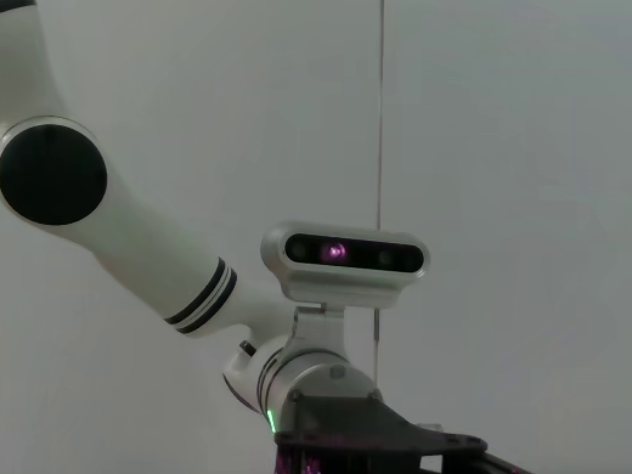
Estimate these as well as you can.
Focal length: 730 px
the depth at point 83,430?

72.0 cm.

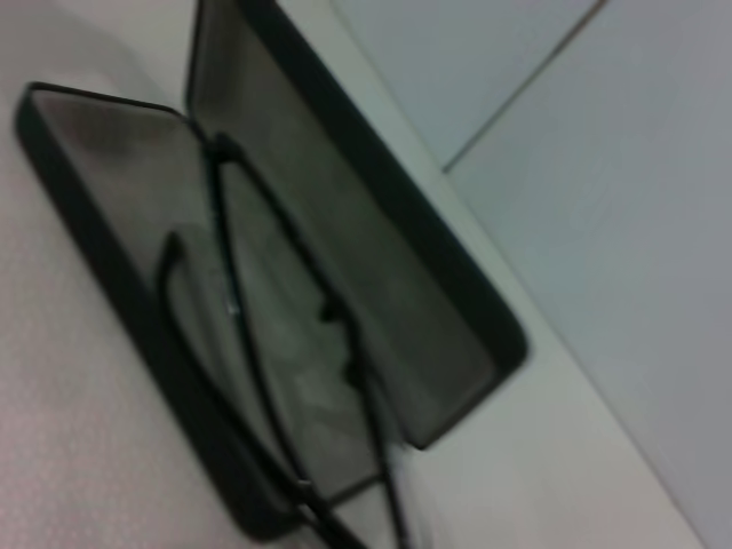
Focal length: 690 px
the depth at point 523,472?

30.3 cm.

